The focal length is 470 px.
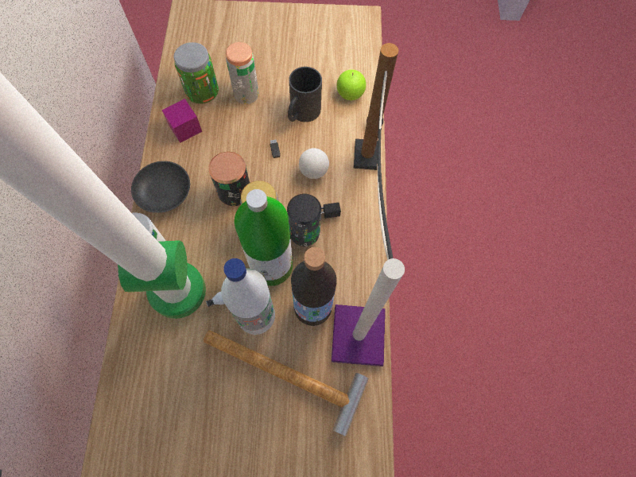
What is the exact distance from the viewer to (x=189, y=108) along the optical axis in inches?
41.80

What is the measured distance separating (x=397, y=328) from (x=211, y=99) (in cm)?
118.0

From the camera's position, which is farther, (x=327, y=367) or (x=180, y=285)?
(x=327, y=367)

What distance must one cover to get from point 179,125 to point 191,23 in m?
0.360

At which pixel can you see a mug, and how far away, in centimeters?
[304, 101], 105.1 centimeters

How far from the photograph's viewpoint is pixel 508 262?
6.600ft

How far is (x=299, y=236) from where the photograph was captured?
954 millimetres

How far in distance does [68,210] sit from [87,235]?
0.246ft

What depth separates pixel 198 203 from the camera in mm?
1038

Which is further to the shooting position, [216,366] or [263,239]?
[216,366]

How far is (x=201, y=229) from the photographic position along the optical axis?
1.016 m

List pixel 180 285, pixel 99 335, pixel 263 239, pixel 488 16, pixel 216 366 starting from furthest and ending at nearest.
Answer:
pixel 488 16
pixel 99 335
pixel 216 366
pixel 180 285
pixel 263 239

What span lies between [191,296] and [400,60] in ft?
6.278

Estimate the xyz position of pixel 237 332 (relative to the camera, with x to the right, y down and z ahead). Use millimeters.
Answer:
(-159, 186, 936)

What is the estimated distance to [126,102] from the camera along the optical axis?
1.354 m

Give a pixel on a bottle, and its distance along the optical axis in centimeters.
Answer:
(247, 297), 73.8 centimeters

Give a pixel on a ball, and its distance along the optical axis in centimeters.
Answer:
(313, 163), 100.9 centimeters

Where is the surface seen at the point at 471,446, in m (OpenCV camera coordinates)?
(0.561, 0.763, 1.742)

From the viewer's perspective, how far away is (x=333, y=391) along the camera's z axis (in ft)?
2.870

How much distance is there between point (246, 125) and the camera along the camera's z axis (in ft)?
3.663
